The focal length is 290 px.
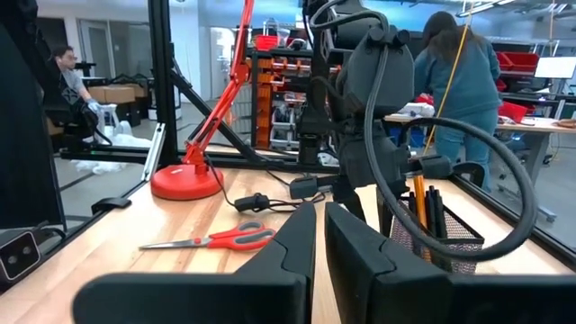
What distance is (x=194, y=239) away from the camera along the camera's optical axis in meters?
0.428

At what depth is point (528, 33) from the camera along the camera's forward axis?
13.883 feet

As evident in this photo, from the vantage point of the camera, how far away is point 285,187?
64.7 cm

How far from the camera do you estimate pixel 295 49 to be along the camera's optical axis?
2.297m

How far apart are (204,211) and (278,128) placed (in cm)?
196.9

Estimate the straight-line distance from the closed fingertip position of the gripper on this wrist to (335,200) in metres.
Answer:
0.241

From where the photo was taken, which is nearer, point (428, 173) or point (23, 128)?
point (428, 173)

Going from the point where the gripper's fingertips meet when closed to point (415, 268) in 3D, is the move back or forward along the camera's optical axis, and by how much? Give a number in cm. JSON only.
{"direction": "back", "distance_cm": 4.9}

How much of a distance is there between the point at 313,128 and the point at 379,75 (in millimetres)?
454

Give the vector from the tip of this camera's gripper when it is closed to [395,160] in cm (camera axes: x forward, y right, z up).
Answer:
(17.5, 9.3, 2.2)

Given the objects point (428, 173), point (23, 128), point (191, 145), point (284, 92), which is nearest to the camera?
point (428, 173)

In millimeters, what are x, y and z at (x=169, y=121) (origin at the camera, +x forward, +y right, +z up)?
(707, -289, 104)

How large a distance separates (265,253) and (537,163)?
333.5 cm

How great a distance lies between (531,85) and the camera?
12.026 feet

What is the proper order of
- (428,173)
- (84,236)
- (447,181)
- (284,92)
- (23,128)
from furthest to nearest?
(284,92), (23,128), (447,181), (84,236), (428,173)

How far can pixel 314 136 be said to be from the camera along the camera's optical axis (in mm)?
730

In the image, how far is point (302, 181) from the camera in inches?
13.34

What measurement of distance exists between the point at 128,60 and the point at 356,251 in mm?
5483

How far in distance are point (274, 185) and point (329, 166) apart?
0.170 meters

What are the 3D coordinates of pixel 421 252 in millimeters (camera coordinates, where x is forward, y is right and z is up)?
(326, 148, -99)

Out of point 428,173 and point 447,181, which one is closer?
point 428,173

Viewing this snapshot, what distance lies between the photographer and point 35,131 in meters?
1.791

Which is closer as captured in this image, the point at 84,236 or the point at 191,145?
the point at 84,236

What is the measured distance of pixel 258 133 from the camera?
2545 millimetres

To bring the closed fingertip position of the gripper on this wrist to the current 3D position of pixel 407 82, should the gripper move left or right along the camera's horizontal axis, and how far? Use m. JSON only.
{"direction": "right", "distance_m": 0.094}

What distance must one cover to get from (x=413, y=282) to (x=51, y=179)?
243.1 centimetres

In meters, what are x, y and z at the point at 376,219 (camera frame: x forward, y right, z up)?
(0.532, 0.160, -0.100)
